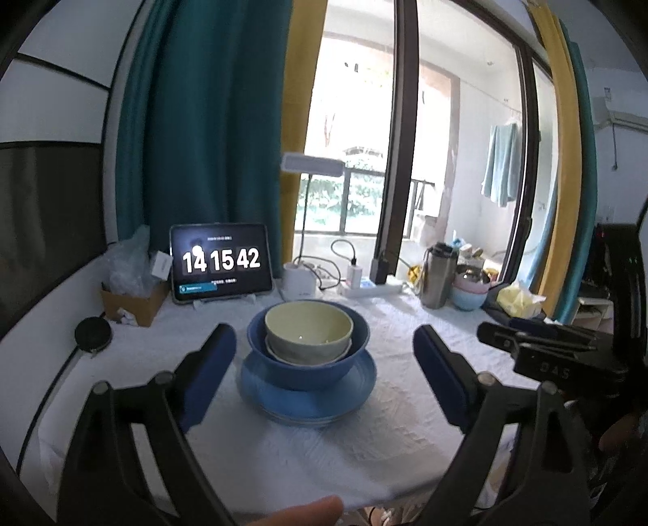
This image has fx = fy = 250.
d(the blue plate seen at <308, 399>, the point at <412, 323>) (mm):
342
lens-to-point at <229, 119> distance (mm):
500
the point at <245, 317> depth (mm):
500
